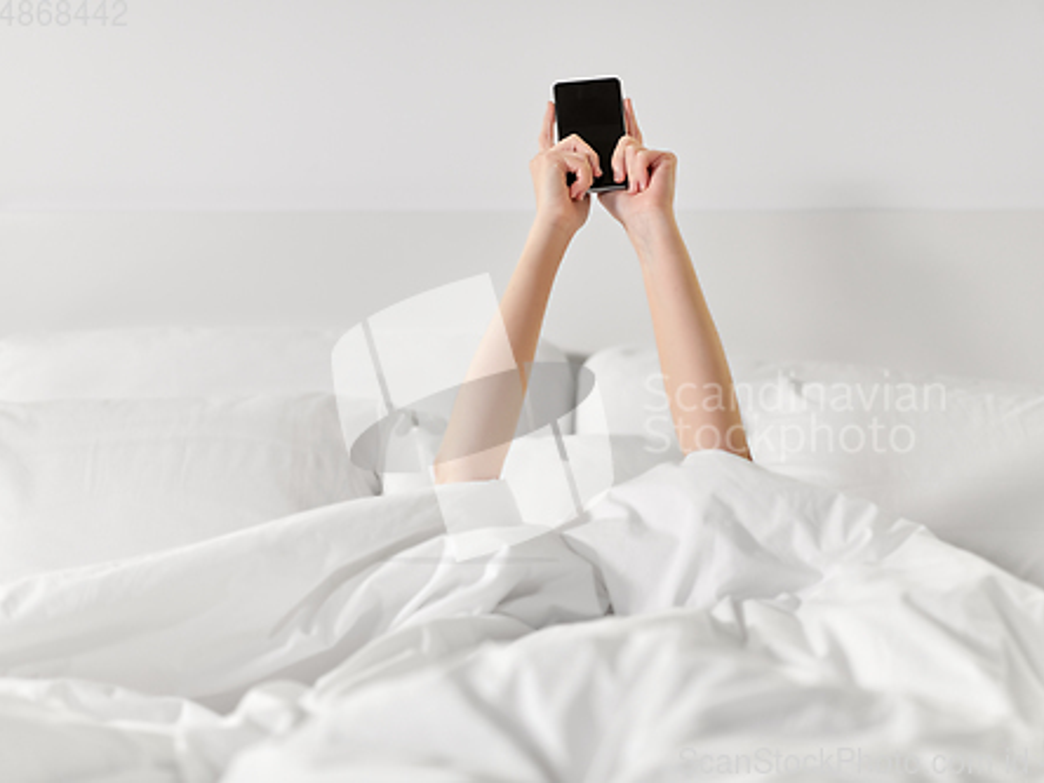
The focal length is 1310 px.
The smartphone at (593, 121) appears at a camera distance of 5 ft.
